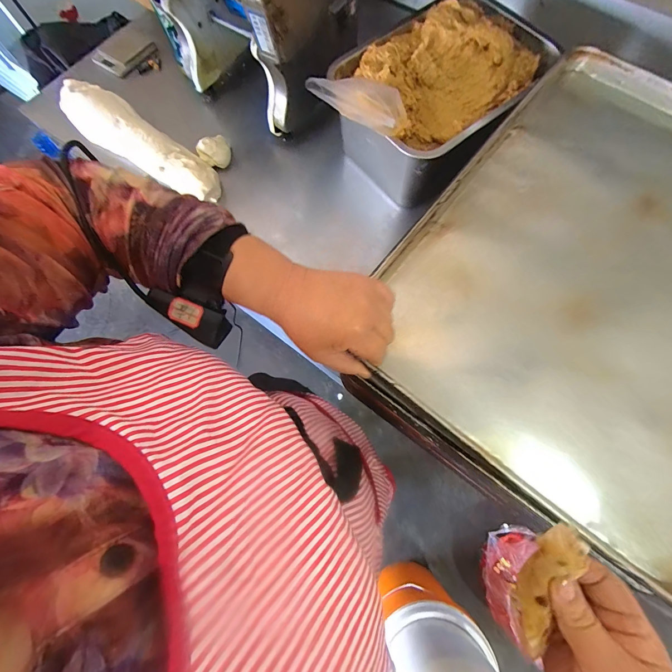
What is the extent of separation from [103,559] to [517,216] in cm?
48.2

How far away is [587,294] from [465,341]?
0.153 metres

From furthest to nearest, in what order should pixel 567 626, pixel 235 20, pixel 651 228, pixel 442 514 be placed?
1. pixel 442 514
2. pixel 235 20
3. pixel 651 228
4. pixel 567 626

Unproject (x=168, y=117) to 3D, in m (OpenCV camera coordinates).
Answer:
(-0.418, -0.543, 0.789)

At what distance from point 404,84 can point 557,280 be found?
41.6cm

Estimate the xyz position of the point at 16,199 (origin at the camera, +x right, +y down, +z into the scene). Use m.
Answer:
(-0.213, -0.091, 0.211)

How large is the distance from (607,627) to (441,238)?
357mm

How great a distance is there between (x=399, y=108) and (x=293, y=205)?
28.6cm

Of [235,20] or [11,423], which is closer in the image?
[11,423]

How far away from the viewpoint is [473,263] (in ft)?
1.220

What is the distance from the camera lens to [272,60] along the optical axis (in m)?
0.528

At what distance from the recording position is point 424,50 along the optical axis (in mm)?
538

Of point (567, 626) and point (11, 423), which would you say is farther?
point (567, 626)

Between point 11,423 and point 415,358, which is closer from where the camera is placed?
point 11,423

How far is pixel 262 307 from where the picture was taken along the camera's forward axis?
0.875ft

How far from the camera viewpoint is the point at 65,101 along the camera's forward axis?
2.145 ft

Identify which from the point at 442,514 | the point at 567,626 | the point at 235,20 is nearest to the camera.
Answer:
the point at 567,626

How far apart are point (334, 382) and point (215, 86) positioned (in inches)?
40.04

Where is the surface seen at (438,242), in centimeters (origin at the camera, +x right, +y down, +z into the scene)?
(12.4, -11.2, 38.1)

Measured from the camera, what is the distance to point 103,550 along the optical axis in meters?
0.136

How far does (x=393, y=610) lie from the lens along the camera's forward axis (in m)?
0.829

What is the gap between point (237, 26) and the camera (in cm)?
64.8

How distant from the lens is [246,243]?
265 mm
